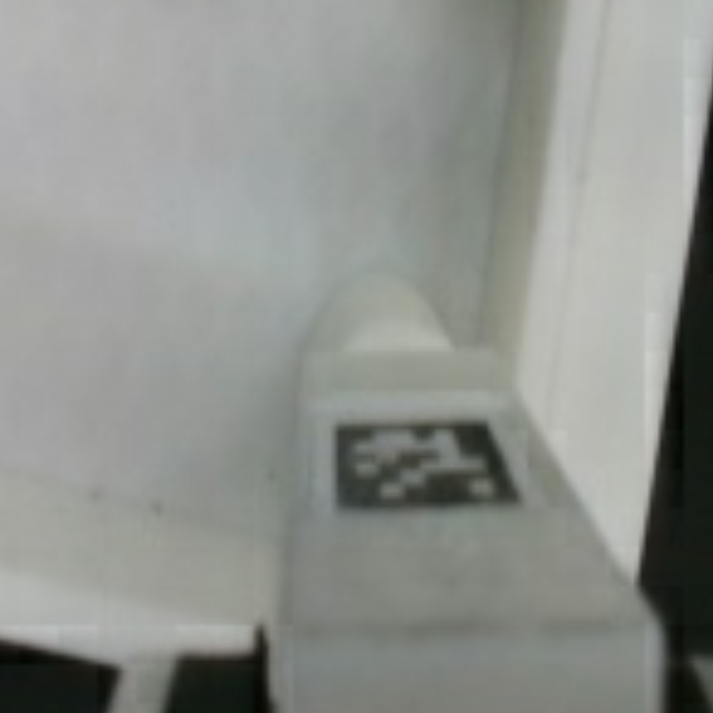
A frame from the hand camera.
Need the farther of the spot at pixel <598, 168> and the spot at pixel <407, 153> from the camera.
The spot at pixel <407, 153>
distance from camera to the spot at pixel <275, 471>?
15.9 centimetres
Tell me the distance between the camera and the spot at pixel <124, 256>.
15.1 centimetres
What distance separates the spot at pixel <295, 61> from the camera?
15.0 centimetres
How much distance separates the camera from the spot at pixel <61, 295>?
15.1 centimetres
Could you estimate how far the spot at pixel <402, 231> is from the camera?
15.6 centimetres
